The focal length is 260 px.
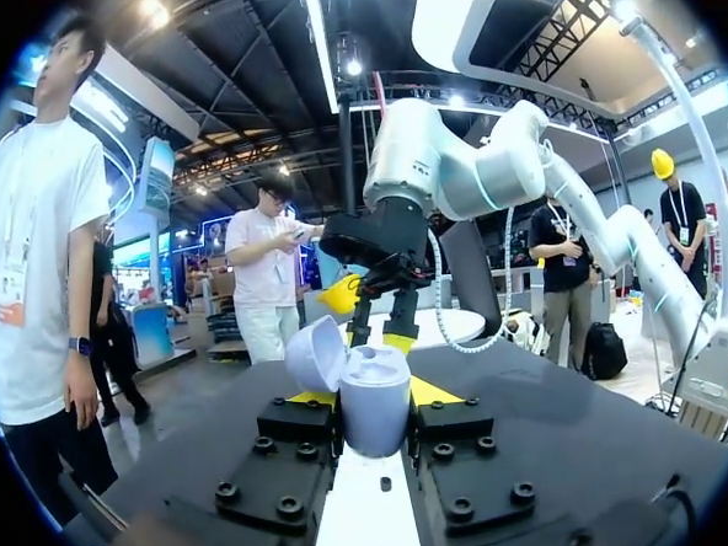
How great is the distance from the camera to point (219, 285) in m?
3.139

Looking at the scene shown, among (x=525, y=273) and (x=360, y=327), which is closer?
(x=360, y=327)

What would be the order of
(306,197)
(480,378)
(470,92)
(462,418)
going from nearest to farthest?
(462,418), (480,378), (470,92), (306,197)

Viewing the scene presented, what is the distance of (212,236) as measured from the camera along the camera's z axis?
17.810ft

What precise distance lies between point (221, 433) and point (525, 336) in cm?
145.6

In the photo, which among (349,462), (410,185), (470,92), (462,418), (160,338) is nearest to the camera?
(462,418)

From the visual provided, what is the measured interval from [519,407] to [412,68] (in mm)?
3701

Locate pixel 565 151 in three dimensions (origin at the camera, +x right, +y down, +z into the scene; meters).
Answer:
(3.470, -2.165, 3.133)

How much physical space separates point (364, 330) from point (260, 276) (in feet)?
3.265

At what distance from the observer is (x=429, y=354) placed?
0.589 metres

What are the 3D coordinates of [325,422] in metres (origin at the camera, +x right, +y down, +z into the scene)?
(-0.012, 0.046, 0.070)

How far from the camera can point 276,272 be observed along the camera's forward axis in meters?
1.230

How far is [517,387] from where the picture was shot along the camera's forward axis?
339 mm

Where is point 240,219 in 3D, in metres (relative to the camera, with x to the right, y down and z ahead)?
(-0.629, -0.274, 1.193)

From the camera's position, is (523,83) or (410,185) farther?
(523,83)

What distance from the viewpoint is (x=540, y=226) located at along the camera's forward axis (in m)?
1.287

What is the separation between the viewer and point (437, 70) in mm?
2538

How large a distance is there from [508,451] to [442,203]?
344 mm

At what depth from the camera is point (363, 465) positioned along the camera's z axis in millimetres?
218

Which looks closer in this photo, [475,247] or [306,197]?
[475,247]

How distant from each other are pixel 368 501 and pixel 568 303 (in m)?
1.753

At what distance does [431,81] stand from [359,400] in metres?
3.905

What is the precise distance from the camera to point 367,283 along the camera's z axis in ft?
1.058
